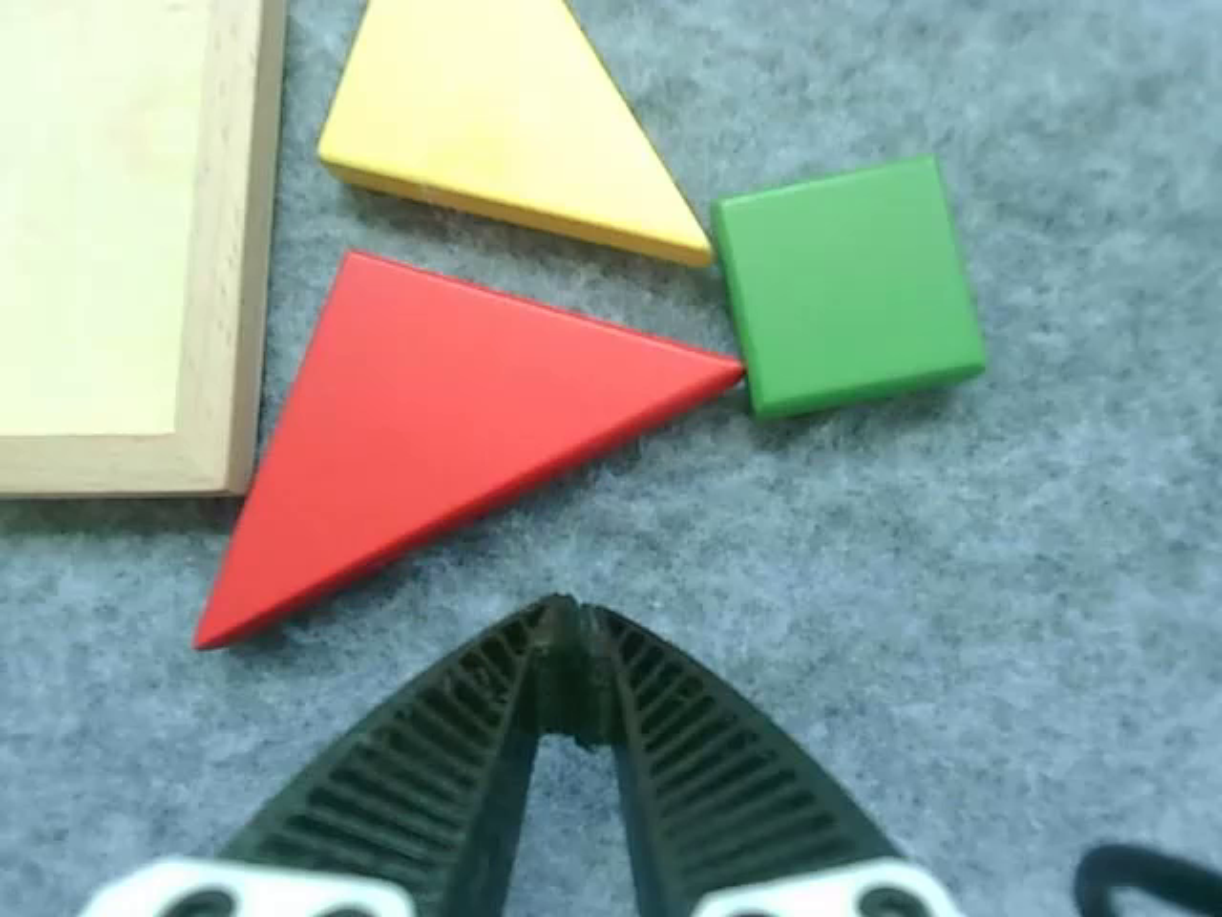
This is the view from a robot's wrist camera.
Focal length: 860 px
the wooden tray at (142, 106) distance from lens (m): 0.150
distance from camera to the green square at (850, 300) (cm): 12.8
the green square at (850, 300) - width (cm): 3.4
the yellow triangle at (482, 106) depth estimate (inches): 5.4
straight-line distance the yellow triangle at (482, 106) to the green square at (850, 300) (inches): 2.6
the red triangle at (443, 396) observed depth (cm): 13.1
